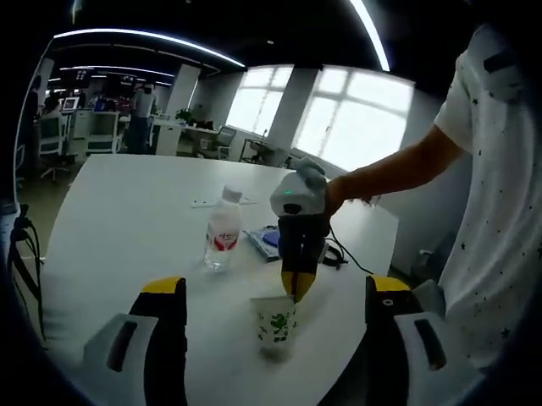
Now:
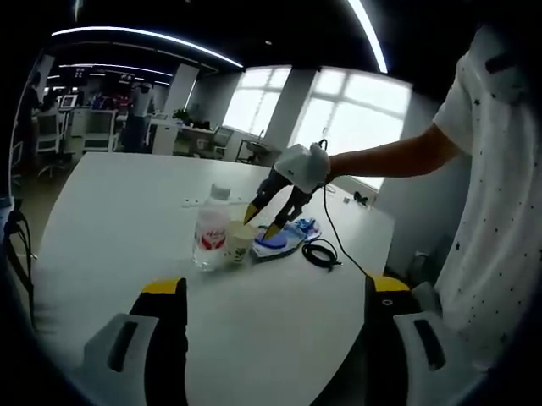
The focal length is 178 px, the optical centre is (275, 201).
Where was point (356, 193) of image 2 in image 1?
hidden
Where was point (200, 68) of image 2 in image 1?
[202, 69]
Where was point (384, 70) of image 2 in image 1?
[387, 68]
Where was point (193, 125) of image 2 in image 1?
[196, 125]
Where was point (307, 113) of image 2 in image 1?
[311, 112]
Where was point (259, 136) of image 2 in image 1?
[263, 136]
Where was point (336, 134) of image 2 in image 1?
[340, 133]
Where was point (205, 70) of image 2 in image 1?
[207, 70]
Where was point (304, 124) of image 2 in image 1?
[307, 123]
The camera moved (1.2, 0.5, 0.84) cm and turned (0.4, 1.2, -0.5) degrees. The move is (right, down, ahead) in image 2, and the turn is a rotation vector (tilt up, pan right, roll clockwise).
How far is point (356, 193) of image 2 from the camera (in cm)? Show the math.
In image 1: hidden, so can't triangulate
Estimated depth: about 176.1 cm
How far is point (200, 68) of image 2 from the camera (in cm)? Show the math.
In image 1: (202, 69)
Lens distortion: too large to triangulate
Estimated depth: about 448.0 cm
